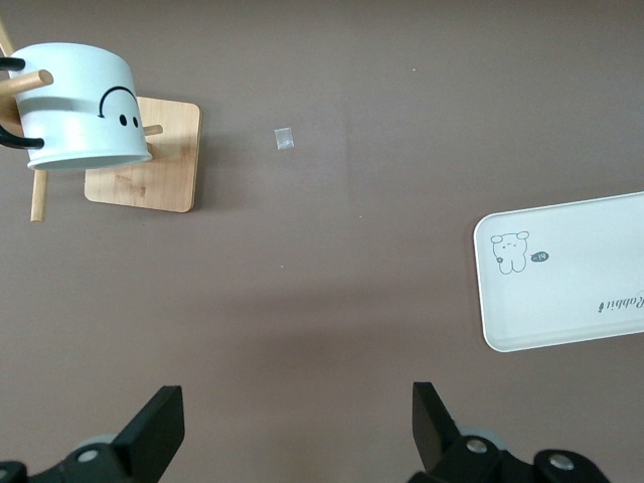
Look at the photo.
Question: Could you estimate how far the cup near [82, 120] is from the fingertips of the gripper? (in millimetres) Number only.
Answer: 274

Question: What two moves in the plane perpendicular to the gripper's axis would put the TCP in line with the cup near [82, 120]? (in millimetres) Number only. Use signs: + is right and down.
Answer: (-178, -147)

